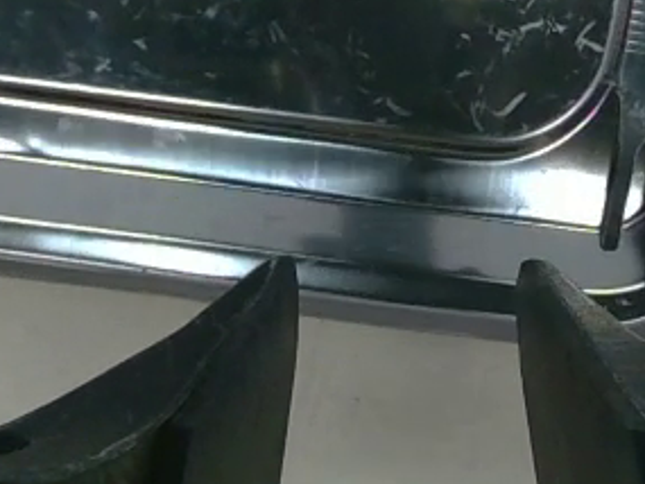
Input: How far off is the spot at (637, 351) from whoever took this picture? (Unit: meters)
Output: 0.098
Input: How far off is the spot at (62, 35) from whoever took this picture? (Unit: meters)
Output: 0.183
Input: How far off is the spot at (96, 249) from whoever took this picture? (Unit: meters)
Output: 0.198
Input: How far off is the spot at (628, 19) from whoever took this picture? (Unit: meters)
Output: 0.170
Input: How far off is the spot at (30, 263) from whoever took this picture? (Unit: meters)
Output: 0.200
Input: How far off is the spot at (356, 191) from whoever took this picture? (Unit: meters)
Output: 0.188
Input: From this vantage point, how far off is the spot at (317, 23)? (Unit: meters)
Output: 0.177
